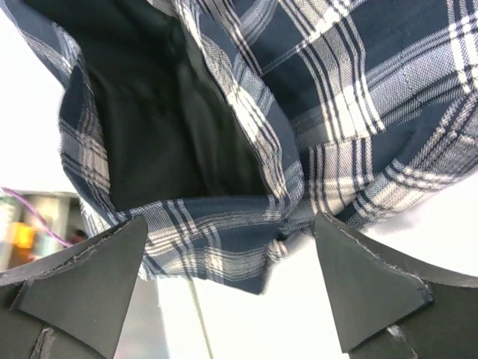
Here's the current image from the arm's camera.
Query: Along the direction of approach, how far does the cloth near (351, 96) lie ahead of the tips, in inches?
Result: The remaining forward travel before the fingers are even with the cloth near (351, 96) is 3.5 in.
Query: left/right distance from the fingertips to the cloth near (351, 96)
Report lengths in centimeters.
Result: The TCP must translate sideways to align with the cloth near (351, 96), by 8.0 cm right.
